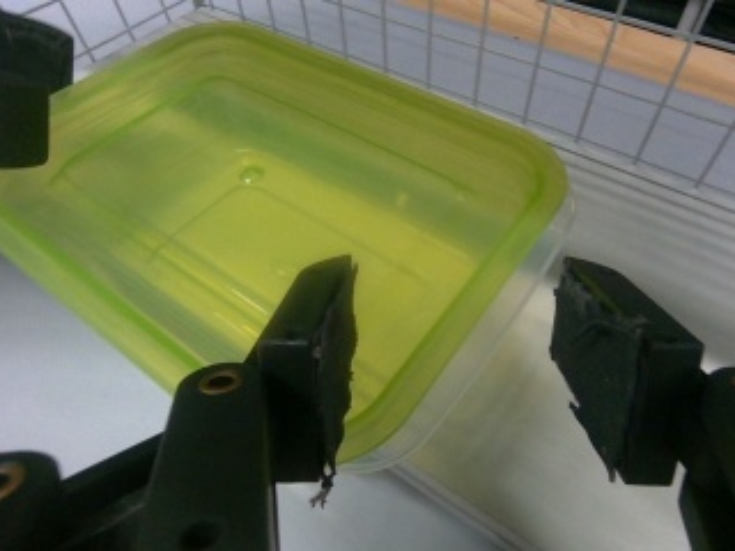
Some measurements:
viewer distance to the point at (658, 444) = 73 millimetres
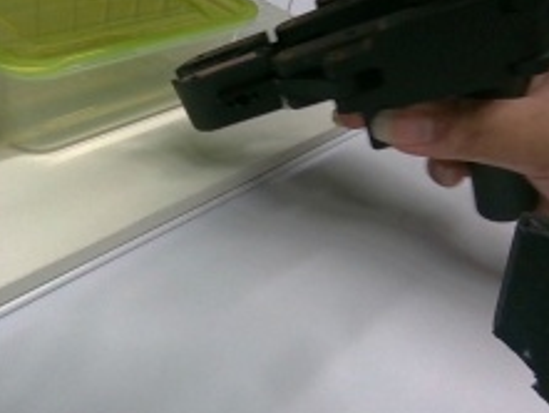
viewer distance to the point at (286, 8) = 475 millimetres
